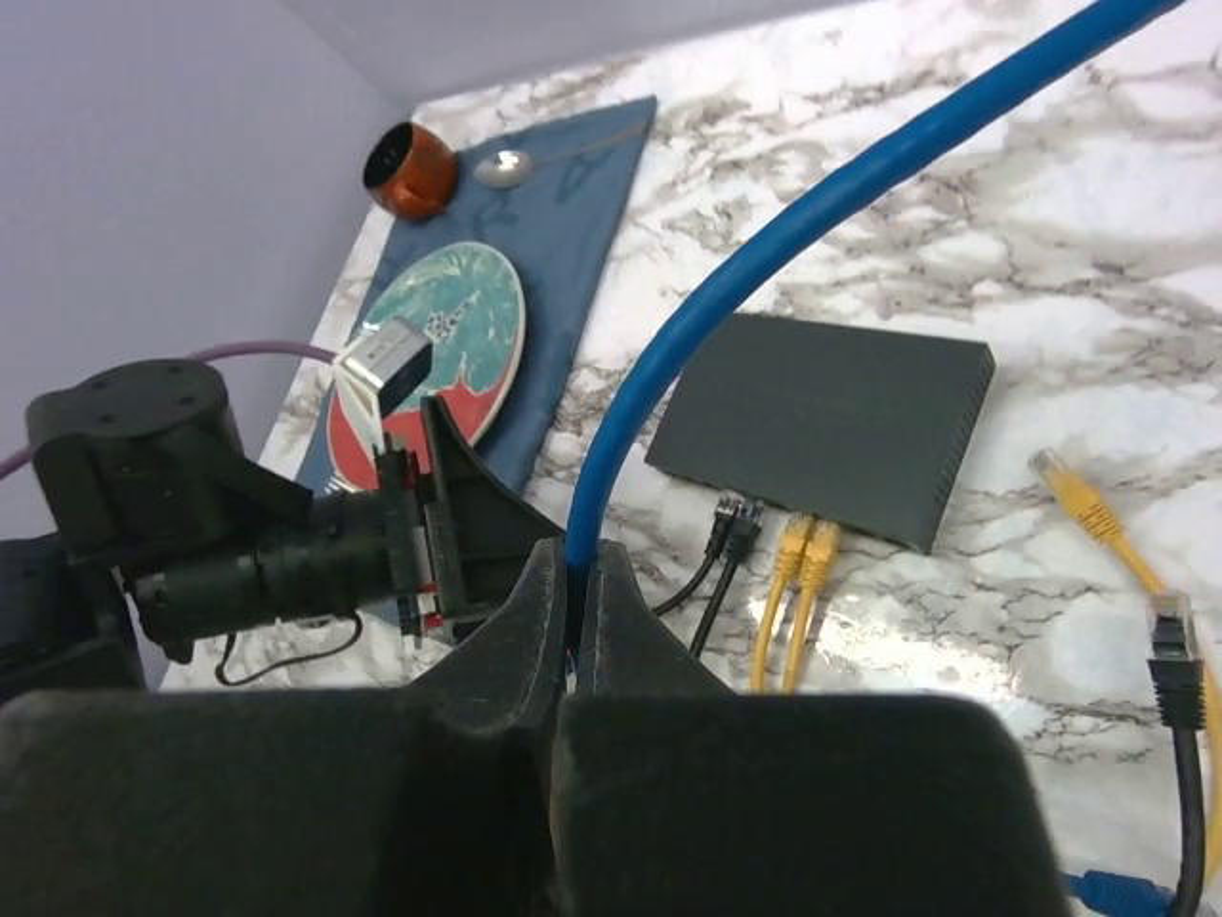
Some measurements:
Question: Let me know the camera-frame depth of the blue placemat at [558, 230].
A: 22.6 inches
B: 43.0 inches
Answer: A

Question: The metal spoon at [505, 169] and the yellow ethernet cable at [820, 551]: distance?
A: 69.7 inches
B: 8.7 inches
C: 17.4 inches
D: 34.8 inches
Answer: C

